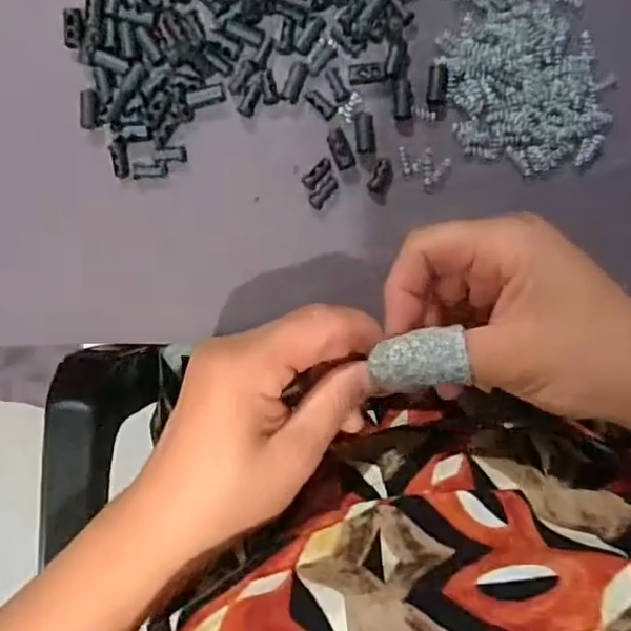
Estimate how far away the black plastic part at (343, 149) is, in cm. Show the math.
Opposite edges: (332, 128), (348, 169)
Real span ~ 2.2 cm
Span in the image = sqrt((348 - 332)**2 + (169 - 128)**2) = 44 px
Focal length ~ 650 px
Distance from the camera = focal length * real span / span in the image = 650 * 2.2 / 44 = 32.5 cm
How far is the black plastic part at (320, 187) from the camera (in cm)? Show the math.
Opposite edges: (327, 157), (318, 210)
Real span ~ 2.7 cm
Span in the image = sqrt((327 - 318)**2 + (210 - 157)**2) = 54 px
Distance from the camera = focal length * real span / span in the image = 650 * 2.7 / 54 = 32.5 cm
